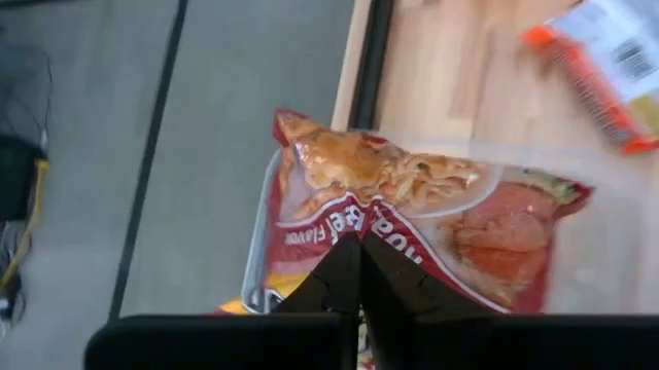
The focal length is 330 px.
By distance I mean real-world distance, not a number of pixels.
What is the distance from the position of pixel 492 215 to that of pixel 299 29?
1.56 m

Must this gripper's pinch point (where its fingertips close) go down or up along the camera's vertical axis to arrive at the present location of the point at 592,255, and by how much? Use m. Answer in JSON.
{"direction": "down", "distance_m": 0.033}

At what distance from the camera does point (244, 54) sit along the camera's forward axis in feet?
5.21

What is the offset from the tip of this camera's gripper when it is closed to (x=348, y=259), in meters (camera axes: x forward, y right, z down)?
(-0.027, -0.006, -0.001)

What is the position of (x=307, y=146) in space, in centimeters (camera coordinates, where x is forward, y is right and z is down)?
(12.5, -0.9, -1.6)

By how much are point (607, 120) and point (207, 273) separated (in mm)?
1514

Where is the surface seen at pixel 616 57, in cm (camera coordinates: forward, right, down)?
(24.4, 21.1, -9.7)

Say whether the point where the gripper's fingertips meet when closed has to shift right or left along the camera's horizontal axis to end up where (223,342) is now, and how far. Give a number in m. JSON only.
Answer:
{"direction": "left", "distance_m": 0.021}

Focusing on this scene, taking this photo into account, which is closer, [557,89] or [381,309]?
[381,309]

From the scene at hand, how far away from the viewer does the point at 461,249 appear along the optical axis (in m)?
0.11

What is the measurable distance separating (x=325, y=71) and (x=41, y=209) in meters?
1.99

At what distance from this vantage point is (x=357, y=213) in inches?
4.31

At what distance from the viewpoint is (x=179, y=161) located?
165.1 cm

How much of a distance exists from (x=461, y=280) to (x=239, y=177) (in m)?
1.46

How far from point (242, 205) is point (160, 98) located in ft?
2.71

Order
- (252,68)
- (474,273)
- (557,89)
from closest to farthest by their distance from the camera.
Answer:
(474,273) < (557,89) < (252,68)

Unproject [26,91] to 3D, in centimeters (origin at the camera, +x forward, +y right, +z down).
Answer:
(228.9, -211.7, -67.0)

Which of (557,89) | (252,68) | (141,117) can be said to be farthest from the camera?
(141,117)

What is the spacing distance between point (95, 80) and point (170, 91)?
0.67 metres

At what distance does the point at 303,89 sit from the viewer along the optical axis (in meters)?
1.43

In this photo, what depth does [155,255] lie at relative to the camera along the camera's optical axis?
5.323 ft

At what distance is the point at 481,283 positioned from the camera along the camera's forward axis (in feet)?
0.36

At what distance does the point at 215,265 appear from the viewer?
1475 millimetres

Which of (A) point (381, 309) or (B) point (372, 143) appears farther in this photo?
(B) point (372, 143)

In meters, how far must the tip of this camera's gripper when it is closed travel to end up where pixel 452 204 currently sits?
0.04

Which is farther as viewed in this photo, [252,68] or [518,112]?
[252,68]

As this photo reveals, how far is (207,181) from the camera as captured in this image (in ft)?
5.12
